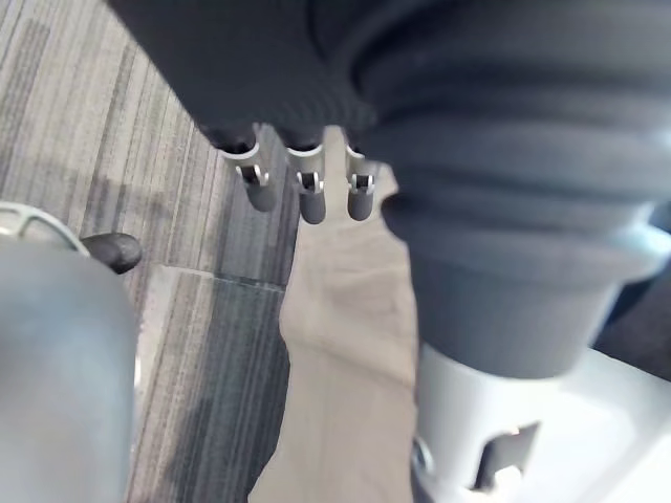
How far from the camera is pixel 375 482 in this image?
0.913ft

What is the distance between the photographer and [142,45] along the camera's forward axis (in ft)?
0.222

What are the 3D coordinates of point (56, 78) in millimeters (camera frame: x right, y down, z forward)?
(-417, -266, 454)

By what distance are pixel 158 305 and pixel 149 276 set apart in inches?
1.92

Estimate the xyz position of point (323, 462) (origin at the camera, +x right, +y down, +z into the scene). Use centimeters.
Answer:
(-2.3, 21.8, 34.5)

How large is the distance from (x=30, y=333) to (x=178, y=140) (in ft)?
1.495

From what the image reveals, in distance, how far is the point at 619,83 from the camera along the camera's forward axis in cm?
3.8

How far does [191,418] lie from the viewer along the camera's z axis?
0.522 meters

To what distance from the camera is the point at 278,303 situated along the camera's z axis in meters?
0.613

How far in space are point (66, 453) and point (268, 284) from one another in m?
0.449

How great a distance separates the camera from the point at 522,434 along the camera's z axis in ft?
0.190

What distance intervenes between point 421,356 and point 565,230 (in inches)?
1.32

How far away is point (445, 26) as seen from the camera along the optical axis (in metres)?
0.041

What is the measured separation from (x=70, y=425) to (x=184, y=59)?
0.197m

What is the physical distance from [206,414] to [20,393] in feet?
1.412

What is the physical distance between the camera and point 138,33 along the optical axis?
6.3 centimetres

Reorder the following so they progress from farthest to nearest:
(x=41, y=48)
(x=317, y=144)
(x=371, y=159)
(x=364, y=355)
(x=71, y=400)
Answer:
(x=41, y=48) → (x=364, y=355) → (x=71, y=400) → (x=317, y=144) → (x=371, y=159)

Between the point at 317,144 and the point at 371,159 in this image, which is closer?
the point at 371,159

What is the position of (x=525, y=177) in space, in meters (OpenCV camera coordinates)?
(0.024, -0.011, 0.042)

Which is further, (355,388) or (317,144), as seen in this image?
(355,388)

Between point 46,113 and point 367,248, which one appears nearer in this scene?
point 367,248

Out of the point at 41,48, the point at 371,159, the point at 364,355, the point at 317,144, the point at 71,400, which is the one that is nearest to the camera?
the point at 371,159

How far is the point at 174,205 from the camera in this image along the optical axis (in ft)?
1.735
